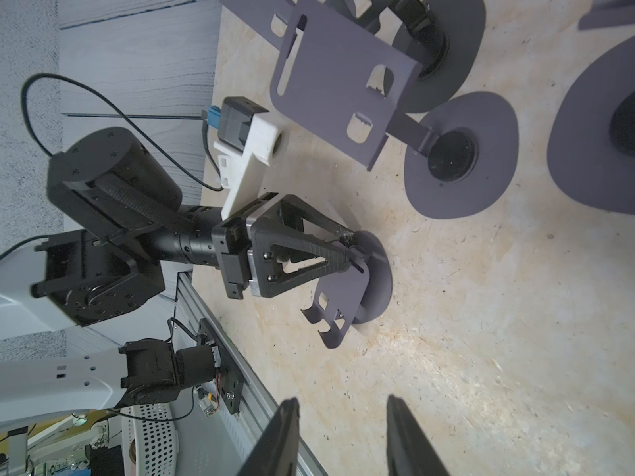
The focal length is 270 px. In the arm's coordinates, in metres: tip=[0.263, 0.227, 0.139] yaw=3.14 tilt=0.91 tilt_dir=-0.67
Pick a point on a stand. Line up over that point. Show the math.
Stand: pixel (351, 288)
Going straight down, the gripper lands at: (477, 339)
Gap right in the image: about -0.101 m
Gap up in the image: about 0.027 m
Image right, in the arm's axes = (cos(yaw), sin(yaw)) = (cos(3.14), sin(3.14)) = (-1.000, 0.002)
Image up, in the arm's axes = (-sin(yaw), cos(yaw)) = (-0.002, -1.000)
Move = gap right * image right + gap up * image up = -0.101 * (-1.000, 0.002) + 0.027 * (-0.002, -1.000) = (0.101, -0.027) m
Goal = tip + move = (0.263, 0.227) + (0.101, -0.027) = (0.364, 0.200) m
Distance to move = sqrt(0.101^2 + (-0.027)^2) = 0.105 m
Lined up to begin with (within 0.02 m)? 0.105 >= 0.02, so no
